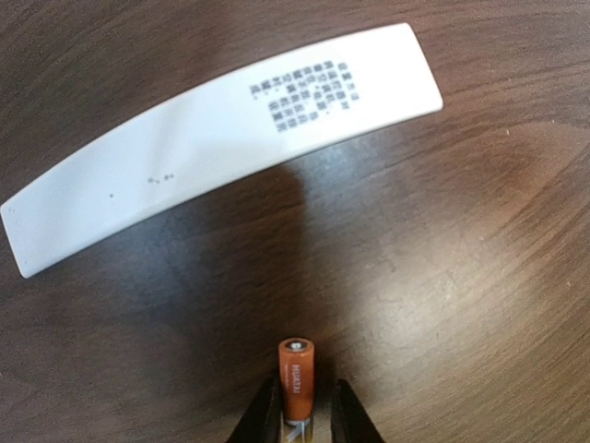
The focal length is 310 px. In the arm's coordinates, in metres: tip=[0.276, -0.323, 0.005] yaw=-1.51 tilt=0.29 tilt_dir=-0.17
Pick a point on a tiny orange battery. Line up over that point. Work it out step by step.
Tiny orange battery: at (296, 351)
Going straight down, the gripper lands at: (306, 391)
Gap right in the picture ≈ -0.004 m
Gap up in the picture ≈ 0.019 m
Picture right, in the arm's axes = (cos(yaw), sin(yaw)) = (cos(-1.51), sin(-1.51)) = (0.061, -0.998)
Picture up, in the arm's axes = (-sin(yaw), cos(yaw)) = (0.998, 0.061)
Move = gap right × picture right + gap up × picture up = -0.004 × (0.061, -0.998) + 0.019 × (0.998, 0.061) = (0.019, 0.005) m
Target = tip + move = (0.276, -0.323) + (0.019, 0.005) = (0.295, -0.318) m
Distance to move = √(0.019² + 0.005²) = 0.01965 m
Already lined up (within 0.02 m)? 0.01965 < 0.02, so yes
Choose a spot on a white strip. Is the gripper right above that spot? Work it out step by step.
White strip: at (214, 134)
Going straight down, the gripper lands at: (306, 391)
Gap right in the picture ≈ -0.025 m
Gap up in the picture ≈ 0.080 m
Picture right, in the arm's axes = (cos(yaw), sin(yaw)) = (cos(-1.51), sin(-1.51)) = (0.061, -0.998)
Picture up, in the arm's axes = (-sin(yaw), cos(yaw)) = (0.998, 0.061)
Move = gap right × picture right + gap up × picture up = -0.025 × (0.061, -0.998) + 0.080 × (0.998, 0.061) = (0.078, 0.030) m
Target = tip + move = (0.276, -0.323) + (0.078, 0.030) = (0.354, -0.293) m
Distance to move = √(0.078² + 0.030²) = 0.084 m
Lined up (within 0.02 m)? 0.084 ≥ 0.02, so no
